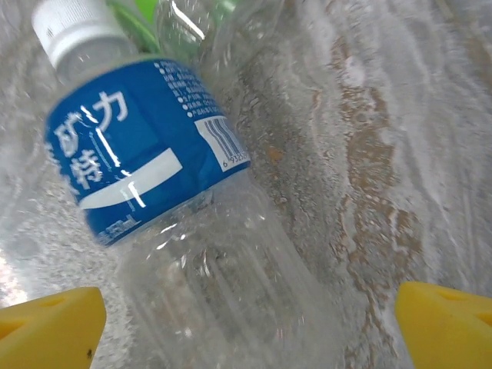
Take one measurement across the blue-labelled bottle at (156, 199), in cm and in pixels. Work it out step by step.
Physical size ≈ 5.6 cm
Endpoints: (93, 233), (246, 152)
Size in the image = √((246 - 93)² + (233 - 152)²) = 173 px
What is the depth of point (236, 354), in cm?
14.8
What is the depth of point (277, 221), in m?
0.154
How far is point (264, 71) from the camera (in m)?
0.159
